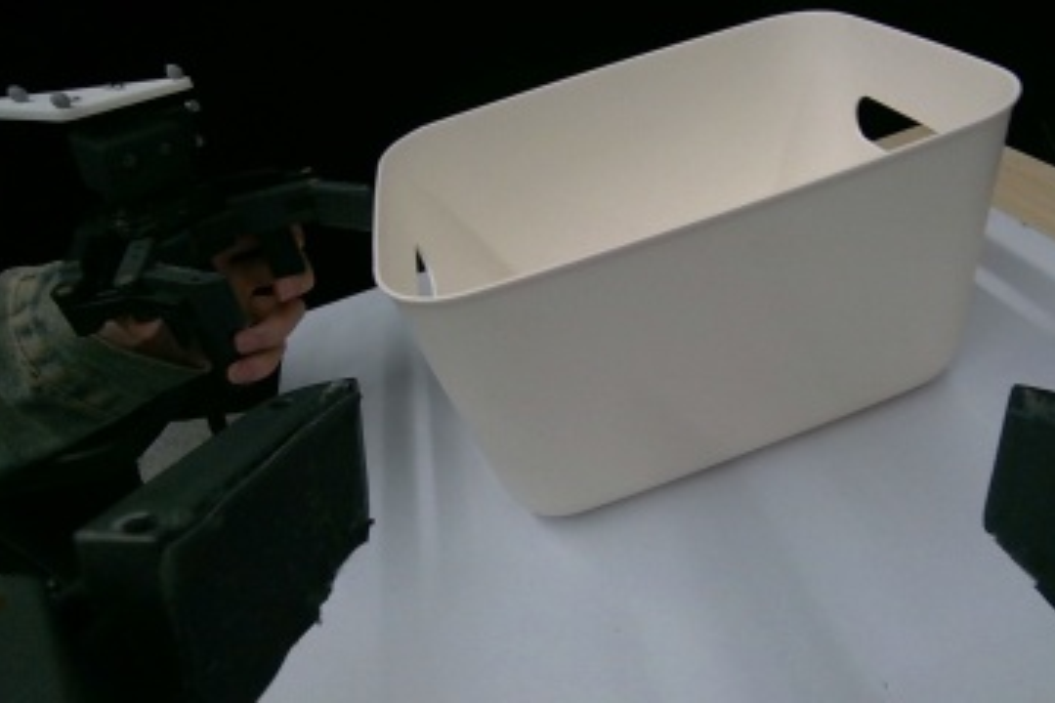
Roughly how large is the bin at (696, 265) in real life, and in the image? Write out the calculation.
Physical size: about 22.9 cm
Edge pixels: (420, 347), (1001, 153)
Apparent size = sqrt((1001 - 420)^2 + (347 - 153)^2) = 613 px
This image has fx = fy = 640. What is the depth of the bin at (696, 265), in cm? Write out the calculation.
Distance = focal length * physical size / apparent size = 640 * 22.9 / 613 = 23.9 cm
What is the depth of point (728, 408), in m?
0.283
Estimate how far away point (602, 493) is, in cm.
29.8
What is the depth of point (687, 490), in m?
0.314
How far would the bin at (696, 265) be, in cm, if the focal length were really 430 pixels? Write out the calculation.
Distance = focal length * physical size / apparent size = 430 * 22.9 / 613 = 16.1 cm
